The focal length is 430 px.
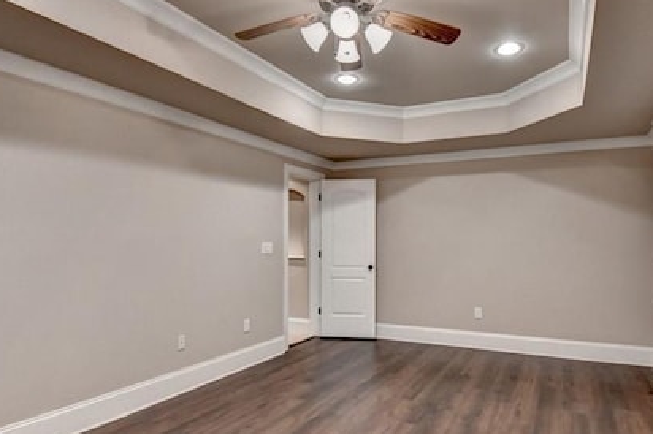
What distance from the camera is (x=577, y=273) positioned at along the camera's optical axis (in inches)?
172

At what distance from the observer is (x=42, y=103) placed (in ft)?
10.0

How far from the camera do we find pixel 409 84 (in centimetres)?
406

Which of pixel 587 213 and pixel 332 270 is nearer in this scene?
pixel 587 213

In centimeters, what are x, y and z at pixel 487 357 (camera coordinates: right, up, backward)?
(183, -159, -451)

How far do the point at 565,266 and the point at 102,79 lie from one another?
4618 millimetres

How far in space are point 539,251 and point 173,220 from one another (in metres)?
3.82

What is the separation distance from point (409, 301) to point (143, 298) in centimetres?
317

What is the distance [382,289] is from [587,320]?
8.19 feet

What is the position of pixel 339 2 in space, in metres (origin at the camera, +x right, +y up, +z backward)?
(0.09, 1.16, -2.43)

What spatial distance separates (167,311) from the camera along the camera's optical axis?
12.3 ft

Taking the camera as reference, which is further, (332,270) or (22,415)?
(332,270)

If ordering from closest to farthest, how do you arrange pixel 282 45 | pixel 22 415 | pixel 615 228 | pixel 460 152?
pixel 22 415
pixel 282 45
pixel 615 228
pixel 460 152

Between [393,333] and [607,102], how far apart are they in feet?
11.9

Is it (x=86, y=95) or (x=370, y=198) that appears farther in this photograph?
(x=370, y=198)

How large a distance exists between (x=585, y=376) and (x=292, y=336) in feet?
11.9

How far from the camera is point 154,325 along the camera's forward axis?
3642 millimetres

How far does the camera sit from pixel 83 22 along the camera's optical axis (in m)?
2.59

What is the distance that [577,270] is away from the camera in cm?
437

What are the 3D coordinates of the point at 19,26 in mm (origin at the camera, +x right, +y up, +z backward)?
(-1570, 982, -2549)

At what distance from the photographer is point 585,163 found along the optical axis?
174 inches

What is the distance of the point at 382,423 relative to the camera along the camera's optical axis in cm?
295

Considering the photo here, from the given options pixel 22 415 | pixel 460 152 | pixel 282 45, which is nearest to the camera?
pixel 22 415
